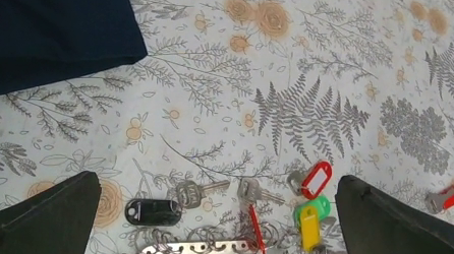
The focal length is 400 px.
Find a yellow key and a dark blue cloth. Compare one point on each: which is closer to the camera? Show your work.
Yellow key: pixel (308, 220), depth ≈ 39.4 cm
Dark blue cloth: pixel (12, 2), depth ≈ 29.1 cm
Compare the depths: 29.1 < 39.4
Answer: dark blue cloth
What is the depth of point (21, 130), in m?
0.305
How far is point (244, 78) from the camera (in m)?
0.403
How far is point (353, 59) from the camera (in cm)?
47.6
